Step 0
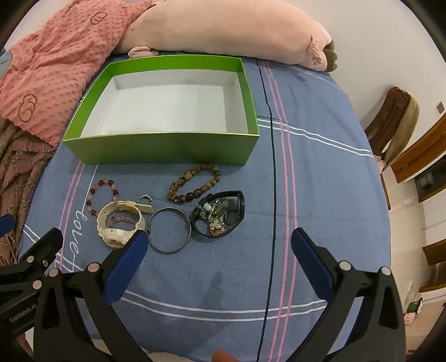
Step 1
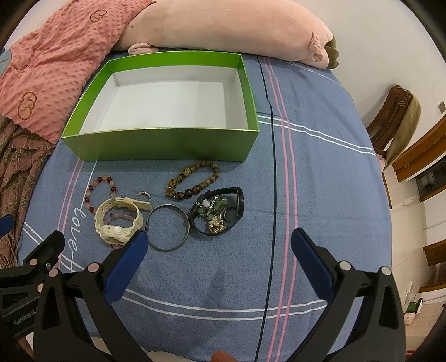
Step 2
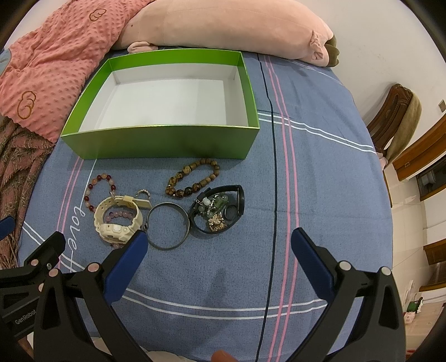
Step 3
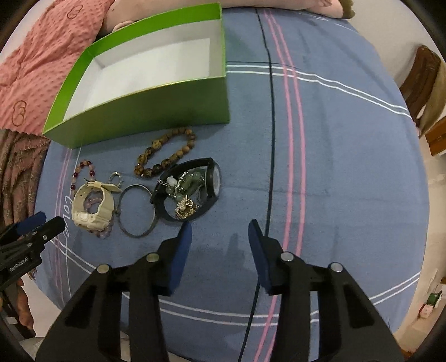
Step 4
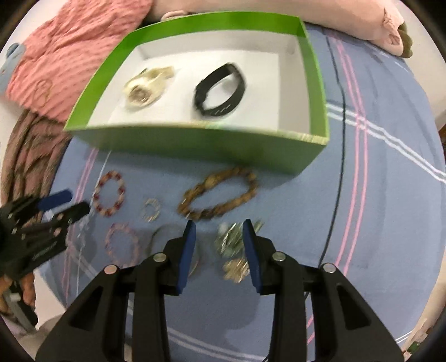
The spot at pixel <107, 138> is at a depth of 155 millimetres.
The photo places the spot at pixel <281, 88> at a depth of 181 millimetres.
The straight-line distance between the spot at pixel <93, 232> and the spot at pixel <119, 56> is 278 millimetres.
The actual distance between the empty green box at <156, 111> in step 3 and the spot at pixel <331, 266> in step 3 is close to 189 millimetres.
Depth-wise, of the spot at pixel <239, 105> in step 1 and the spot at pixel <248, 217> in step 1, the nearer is the spot at pixel <248, 217> in step 1.
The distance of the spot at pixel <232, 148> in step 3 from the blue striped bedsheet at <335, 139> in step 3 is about 127 millimetres.
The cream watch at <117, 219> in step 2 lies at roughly 201 millimetres from the camera.
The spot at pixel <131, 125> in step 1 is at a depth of 260 millimetres.
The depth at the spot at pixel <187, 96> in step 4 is 202 millimetres.
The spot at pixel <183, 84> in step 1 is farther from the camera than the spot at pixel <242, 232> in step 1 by 92 millimetres.
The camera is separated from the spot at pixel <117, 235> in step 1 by 160 millimetres.
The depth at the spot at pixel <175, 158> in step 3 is 180 millimetres.
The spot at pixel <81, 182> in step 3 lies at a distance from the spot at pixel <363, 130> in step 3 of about 415 millimetres.
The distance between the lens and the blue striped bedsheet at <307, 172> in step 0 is 272 millimetres.
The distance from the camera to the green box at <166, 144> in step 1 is 207 millimetres.
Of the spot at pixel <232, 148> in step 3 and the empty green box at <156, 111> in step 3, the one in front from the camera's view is the empty green box at <156, 111> in step 3.
